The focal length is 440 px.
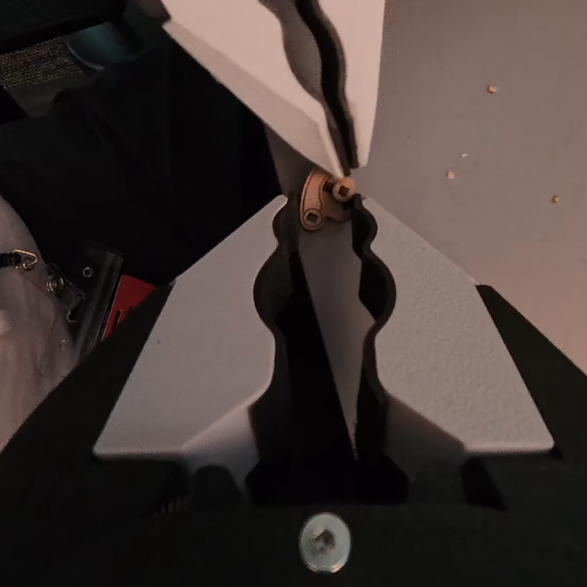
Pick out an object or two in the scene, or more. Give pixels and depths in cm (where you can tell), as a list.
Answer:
- curved wooden link (313,202): 14.6 cm
- grey table (519,59): 14.8 cm
- tiny wooden peg (343,188)

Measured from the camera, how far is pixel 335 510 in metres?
0.057

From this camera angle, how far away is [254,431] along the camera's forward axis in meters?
0.075

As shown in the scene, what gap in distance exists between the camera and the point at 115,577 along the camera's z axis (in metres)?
0.054

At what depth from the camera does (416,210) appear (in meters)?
0.151

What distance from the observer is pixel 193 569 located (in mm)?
54

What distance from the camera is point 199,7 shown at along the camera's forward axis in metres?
0.094

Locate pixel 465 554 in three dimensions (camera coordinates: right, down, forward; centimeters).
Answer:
(2.0, 2.8, 5.2)

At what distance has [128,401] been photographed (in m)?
0.076

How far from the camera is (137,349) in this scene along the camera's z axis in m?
0.085
